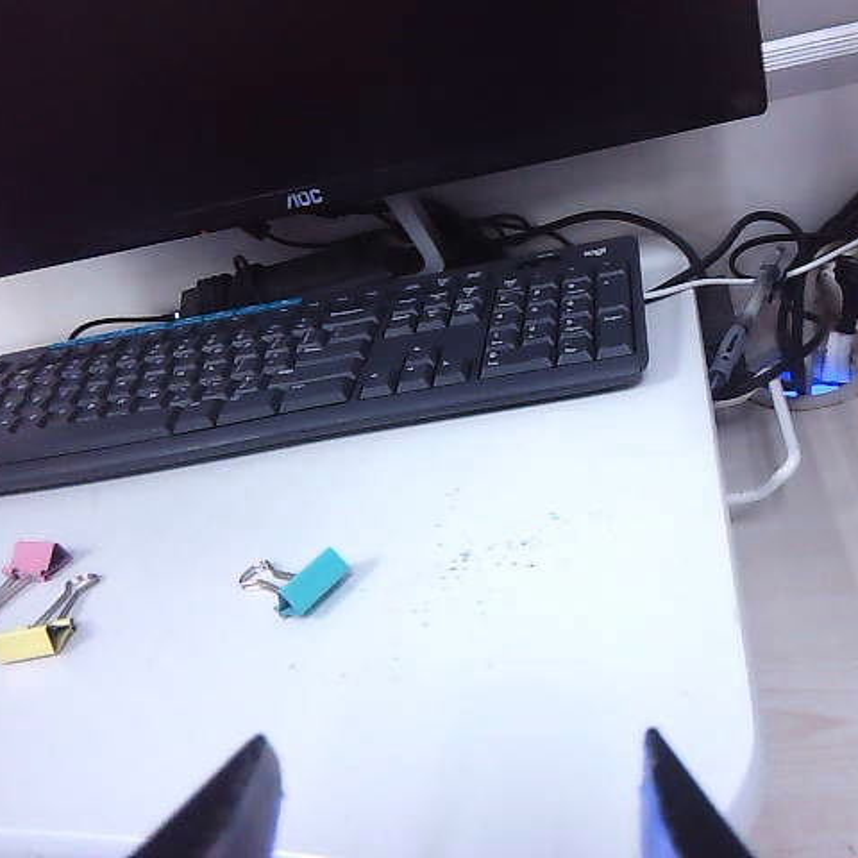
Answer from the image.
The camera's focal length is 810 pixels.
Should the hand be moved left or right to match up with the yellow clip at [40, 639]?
left
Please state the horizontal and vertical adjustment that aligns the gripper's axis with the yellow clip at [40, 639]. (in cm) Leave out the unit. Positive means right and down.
(-18.3, 14.7)
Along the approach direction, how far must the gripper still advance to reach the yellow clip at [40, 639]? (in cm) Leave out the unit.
15.4
